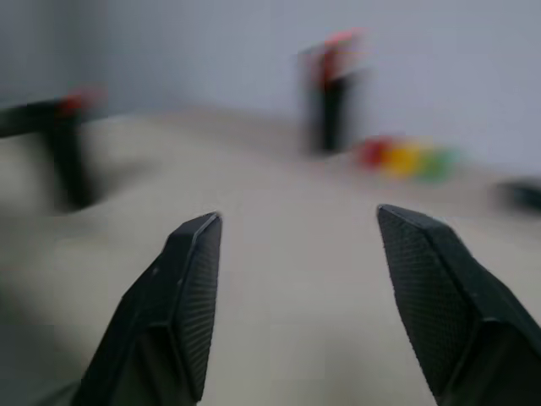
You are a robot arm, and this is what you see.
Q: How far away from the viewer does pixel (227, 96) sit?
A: 0.821 m.
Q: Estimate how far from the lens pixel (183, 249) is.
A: 0.072 m.
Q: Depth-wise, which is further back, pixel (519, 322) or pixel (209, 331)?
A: Pixel (209, 331).
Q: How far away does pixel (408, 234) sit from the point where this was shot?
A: 0.080 m.
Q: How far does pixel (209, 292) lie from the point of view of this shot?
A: 0.078 m.
